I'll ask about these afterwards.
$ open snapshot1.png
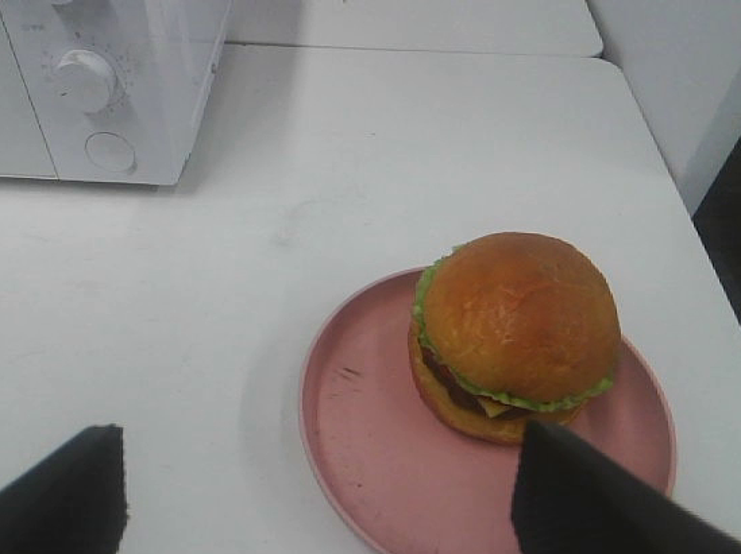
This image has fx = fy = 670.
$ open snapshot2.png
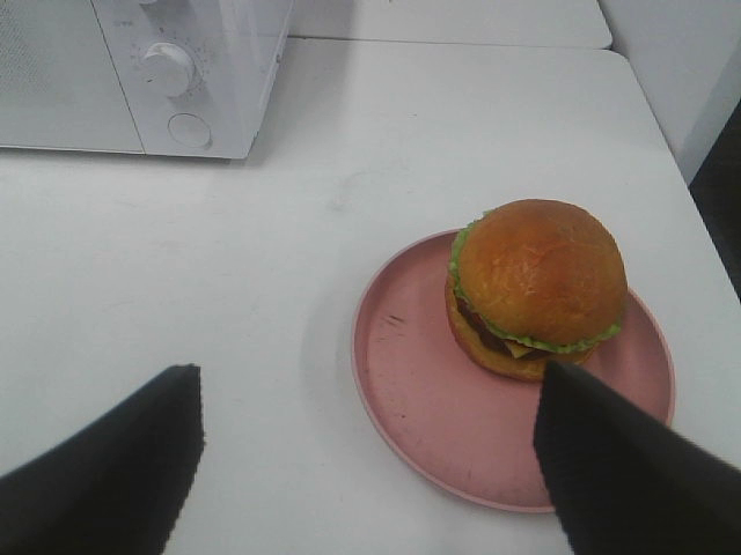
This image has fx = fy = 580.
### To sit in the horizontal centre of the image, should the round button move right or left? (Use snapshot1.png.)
right

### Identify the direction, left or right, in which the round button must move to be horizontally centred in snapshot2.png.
right

